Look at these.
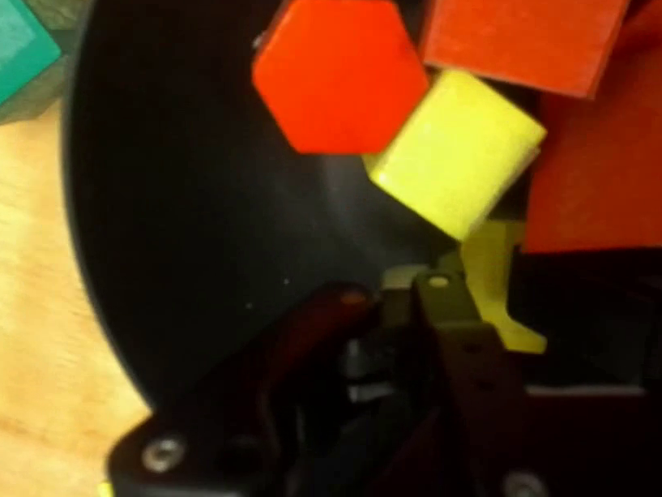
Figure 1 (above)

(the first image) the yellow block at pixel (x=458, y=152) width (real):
3 cm
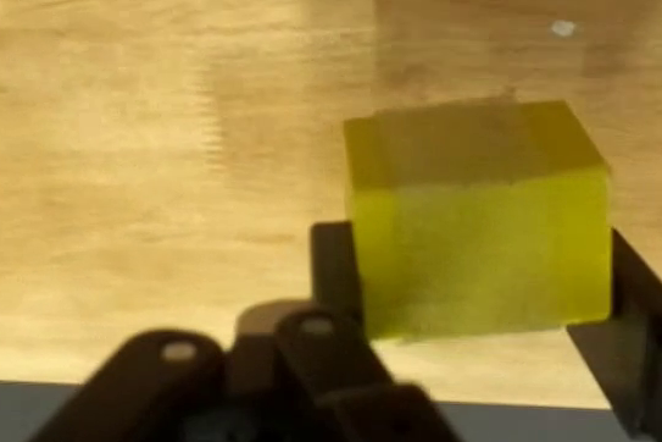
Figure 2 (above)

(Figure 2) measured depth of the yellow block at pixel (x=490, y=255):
14 cm
